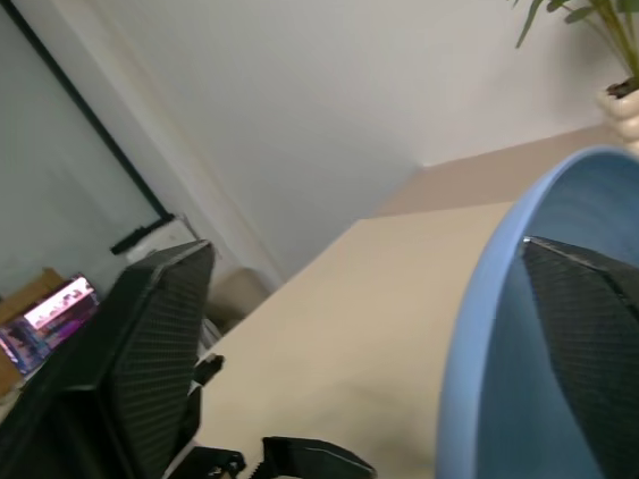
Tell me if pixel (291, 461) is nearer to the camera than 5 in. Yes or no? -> no
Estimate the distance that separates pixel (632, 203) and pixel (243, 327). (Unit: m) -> roughly 0.650 m
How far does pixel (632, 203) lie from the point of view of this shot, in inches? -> That's 6.2 in.
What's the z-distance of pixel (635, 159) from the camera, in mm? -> Approximately 150 mm.
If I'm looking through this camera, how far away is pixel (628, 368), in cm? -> Pixel (628, 368) sits about 6.8 cm away.
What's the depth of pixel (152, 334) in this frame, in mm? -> Roughly 69 mm from the viewpoint.
